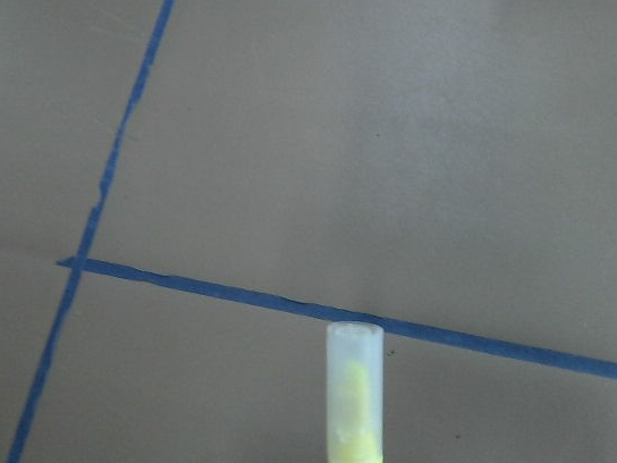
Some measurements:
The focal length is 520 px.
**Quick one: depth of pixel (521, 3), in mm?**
Roughly 420mm from the viewpoint.

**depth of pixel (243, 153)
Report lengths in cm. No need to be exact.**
Close to 42cm.

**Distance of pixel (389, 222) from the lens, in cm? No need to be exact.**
38cm or so.

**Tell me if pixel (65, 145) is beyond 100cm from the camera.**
no

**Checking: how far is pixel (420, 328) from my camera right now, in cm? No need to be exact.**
36cm or so.

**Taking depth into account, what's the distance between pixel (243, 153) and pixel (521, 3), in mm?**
roughly 255mm

